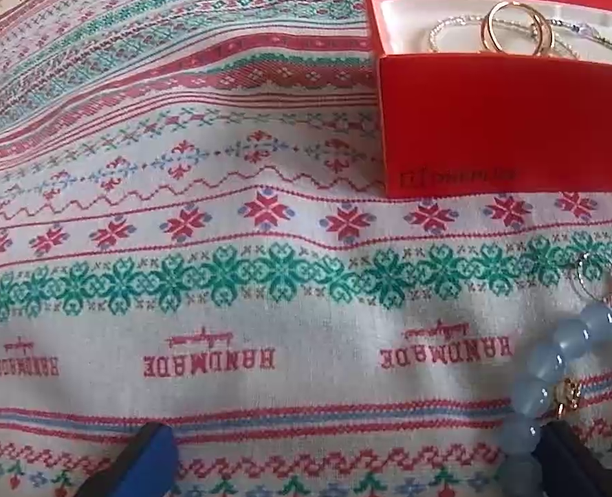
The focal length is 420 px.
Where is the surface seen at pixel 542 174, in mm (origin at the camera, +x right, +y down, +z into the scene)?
(83, -29, 133)

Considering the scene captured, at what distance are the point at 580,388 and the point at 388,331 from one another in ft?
0.193

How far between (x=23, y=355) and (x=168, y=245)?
2.60 inches

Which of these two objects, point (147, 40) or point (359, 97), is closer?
point (359, 97)

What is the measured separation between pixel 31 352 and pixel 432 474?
5.14 inches

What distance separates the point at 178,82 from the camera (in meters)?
0.199

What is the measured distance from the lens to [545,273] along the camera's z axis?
119 mm

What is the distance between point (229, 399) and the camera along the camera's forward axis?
4.14 inches

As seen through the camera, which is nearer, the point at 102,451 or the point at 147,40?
the point at 102,451

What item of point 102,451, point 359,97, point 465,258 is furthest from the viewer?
point 359,97

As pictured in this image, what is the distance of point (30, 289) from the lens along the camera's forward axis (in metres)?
0.128

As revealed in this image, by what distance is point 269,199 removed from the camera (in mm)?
142

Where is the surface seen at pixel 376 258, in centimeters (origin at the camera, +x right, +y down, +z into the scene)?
(2.2, 0.3, 13.1)

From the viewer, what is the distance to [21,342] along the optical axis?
122 mm

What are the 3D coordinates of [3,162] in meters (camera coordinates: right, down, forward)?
(-0.179, -0.057, 0.200)

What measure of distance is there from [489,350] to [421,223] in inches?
1.94

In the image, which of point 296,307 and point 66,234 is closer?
point 296,307

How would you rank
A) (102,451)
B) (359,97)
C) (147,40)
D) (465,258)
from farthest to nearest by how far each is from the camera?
(147,40), (359,97), (465,258), (102,451)

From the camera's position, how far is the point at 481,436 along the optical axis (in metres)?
0.093

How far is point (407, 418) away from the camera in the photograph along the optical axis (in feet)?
0.321

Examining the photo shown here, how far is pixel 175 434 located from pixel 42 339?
2.33 inches

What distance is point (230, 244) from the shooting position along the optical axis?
0.130 metres

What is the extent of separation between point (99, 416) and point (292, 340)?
0.063m
